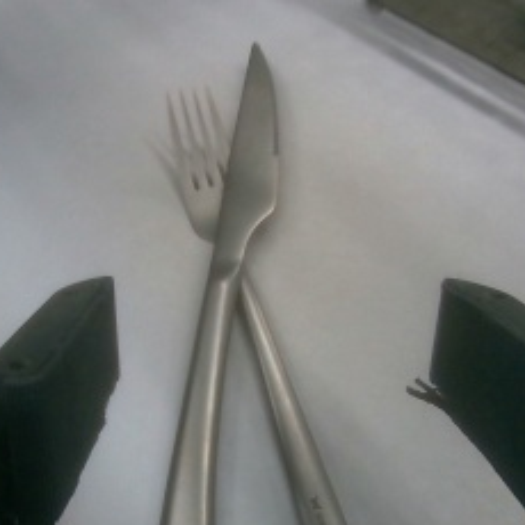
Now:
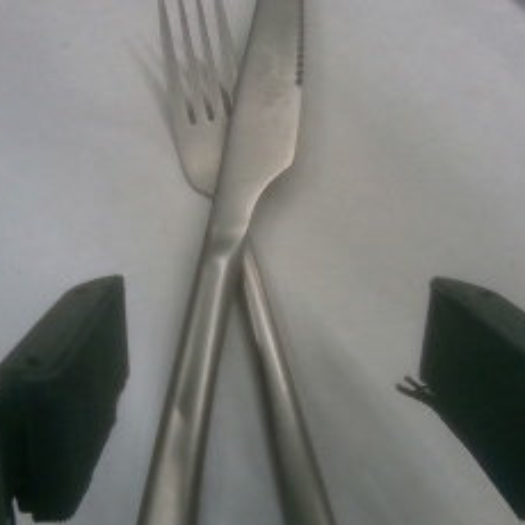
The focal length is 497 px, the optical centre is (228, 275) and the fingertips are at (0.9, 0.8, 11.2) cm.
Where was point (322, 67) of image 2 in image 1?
[294, 142]
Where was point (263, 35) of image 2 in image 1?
[247, 122]
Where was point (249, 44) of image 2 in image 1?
[237, 129]
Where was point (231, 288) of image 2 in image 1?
[232, 306]
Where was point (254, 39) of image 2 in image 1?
[241, 125]
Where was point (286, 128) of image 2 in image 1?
[269, 184]
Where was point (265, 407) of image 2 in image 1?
[270, 414]
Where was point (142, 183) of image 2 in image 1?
[159, 235]
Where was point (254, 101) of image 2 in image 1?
[244, 167]
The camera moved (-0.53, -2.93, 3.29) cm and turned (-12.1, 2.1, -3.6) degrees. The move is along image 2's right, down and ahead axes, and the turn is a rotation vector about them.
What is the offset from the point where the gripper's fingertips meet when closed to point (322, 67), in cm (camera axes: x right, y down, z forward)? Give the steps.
In image 1: (294, 142)
Lens distortion: small
Without the rotation = (294, 142) rotated by (12.1, -2.1, 3.6) degrees = (293, 26)
Disparity in y = 26 - 67 = -41 px
Pixels from centre = 26 - 275 = -249 px
Depth = (focal length * move down - pixels from centre * move ahead) / disparity = (497 * (-2.93) - (-249) * 3.29) / (-41) = (-1456.21 - (-819.21)) / (-41) = -637 / (-41) = 15.5 cm
Right of the camera = (x - centre x) * depth / focal length = (322 - 228) * 15.5 / 497 = 2.9 cm
Down from the camera = (y - centre y) * depth / focal length = (67 - 275) * 15.5 / 497 = -6.5 cm
Offset = (right, down, depth) - fingertips = (2.9, -6.5, 15.5) - (0.9, 0.8, 11.2) = (2.0, -7.3, 4.3) cm
Between the fingers? no
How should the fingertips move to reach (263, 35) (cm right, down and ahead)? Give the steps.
In image 1: (247, 122)
Lens distortion: small
Without the rotation = (247, 122) rotated by (12.1, -2.1, 3.6) degrees = (244, -1)
Disparity in y = -1 - 35 = -36 px
Pixels from centre = -1 - 275 = -276 px
Depth = (focal length * move down - pixels from centre * move ahead) / disparity = (497 * (-2.93) - (-276) * 3.29) / (-36) = (-1456.21 - (-908.04)) / (-36) = -548.17 / (-36) = 15.2 cm
Right of the camera = (x - centre x) * depth / focal length = (263 - 228) * 15.2 / 497 = 1.1 cm
Down from the camera = (y - centre y) * depth / focal length = (35 - 275) * 15.2 / 497 = -7.3 cm
Offset = (right, down, depth) - fingertips = (1.1, -7.3, 15.2) - (0.9, 0.8, 11.2) = (0.2, -8.1, 4.0) cm
Between the fingers? no
